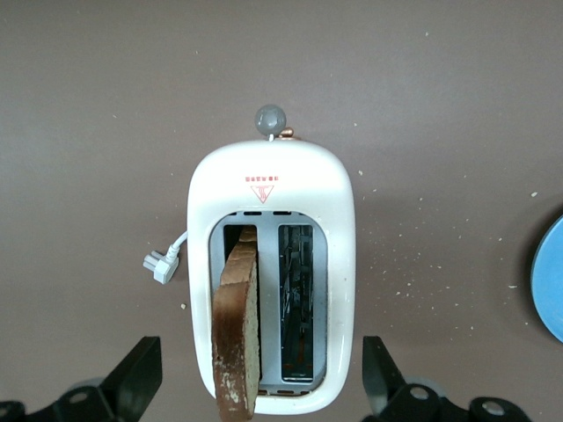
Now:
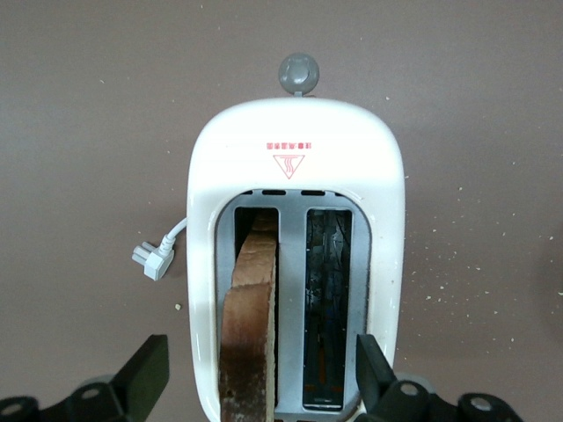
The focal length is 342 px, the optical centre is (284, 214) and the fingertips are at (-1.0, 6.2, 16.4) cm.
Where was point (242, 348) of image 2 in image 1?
[226, 327]
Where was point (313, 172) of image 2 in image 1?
[281, 198]
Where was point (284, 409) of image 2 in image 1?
[267, 381]
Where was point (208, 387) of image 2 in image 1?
[204, 357]
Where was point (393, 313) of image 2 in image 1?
[348, 305]
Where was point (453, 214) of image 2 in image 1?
[416, 221]
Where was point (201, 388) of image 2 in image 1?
[200, 357]
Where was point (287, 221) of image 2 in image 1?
[263, 235]
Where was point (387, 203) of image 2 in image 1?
[338, 219]
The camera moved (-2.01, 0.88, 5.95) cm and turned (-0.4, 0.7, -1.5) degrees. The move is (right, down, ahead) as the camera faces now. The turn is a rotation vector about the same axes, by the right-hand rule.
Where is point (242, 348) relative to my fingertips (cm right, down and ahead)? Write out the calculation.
In image 1: (226, 327)
Lens distortion: small
With the camera's turn undone = (226, 327) rotated by (0.4, -0.7, 1.5) degrees = (219, 323)
Disparity in y = 323 - 348 = -25 px
Pixels from centre = 323 - 214 = 109 px
Depth = (focal length × move down - pixels from centre × move ahead) / disparity = (342 × 0.88 - 109 × 5.95) / (-25) = (300.96 - 648.55) / (-25) = -347.59 / (-25) = 13.9 cm
Right of the camera = (x - centre x) × depth / focal length = (242 - 284) × 13.9 / 342 = -1.7 cm
Down from the camera = (y - centre y) × depth / focal length = (348 - 214) × 13.9 / 342 = 5.4 cm
From the fingertips = (right, down, depth) - fingertips = (-1.7, 5.4, 13.9) - (-1.0, 6.2, 16.4) = (-0.7, -0.8, -2.5) cm
Between the fingers? yes
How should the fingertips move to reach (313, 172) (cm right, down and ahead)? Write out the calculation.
In image 1: (281, 198)
Lens distortion: small
With the camera's turn undone = (281, 198) rotated by (0.4, -0.7, 1.5) degrees = (277, 195)
Disparity in x = 277 - 313 = -36 px
Pixels from centre = 277 - 284 = -7 px
Depth = (focal length × move right - pixels from centre × move ahead) / disparity = (342 × (-2.01) - (-7) × 5.95) / (-36) = (-687.42 - (-41.65)) / (-36) = -645.77 / (-36) = 17.9 cm
Right of the camera = (x - centre x) × depth / focal length = (313 - 284) × 17.9 / 342 = 1.5 cm
Down from the camera = (y - centre y) × depth / focal length = (172 - 214) × 17.9 / 342 = -2.2 cm
From the fingertips = (right, down, depth) - fingertips = (1.5, -2.2, 17.9) - (-1.0, 6.2, 16.4) = (2.5, -8.4, 1.5) cm
Between the fingers? no
